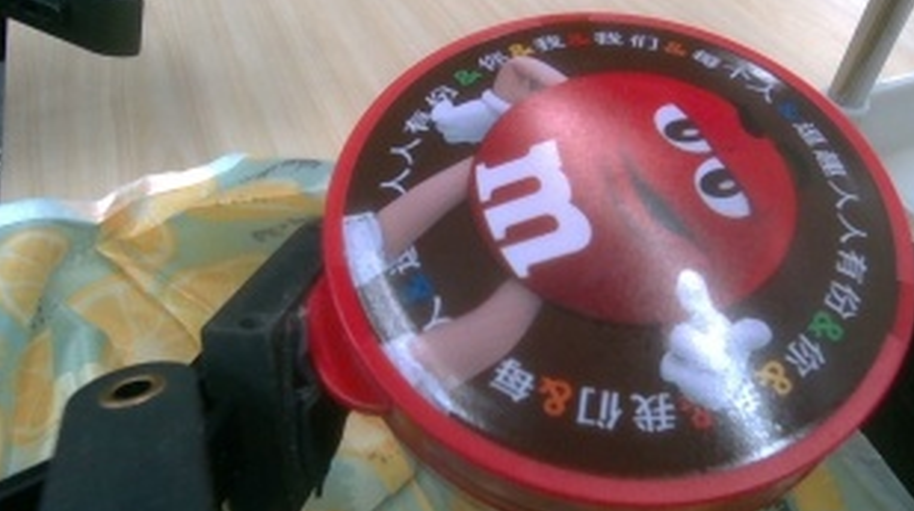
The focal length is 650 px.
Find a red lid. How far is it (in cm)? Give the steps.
Location: (619, 290)
Edge pixels: (369, 109), (852, 430)
Span in pixels = sqrt((852 - 369)^2 + (430 - 109)^2) = 580 px
Real span: about 6.2 cm
Distance = focal length * real span / span in pixels = 650 * 6.2 / 580 = 6.9 cm
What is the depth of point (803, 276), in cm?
6.8
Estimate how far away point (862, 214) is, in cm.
7.4
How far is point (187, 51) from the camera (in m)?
0.34
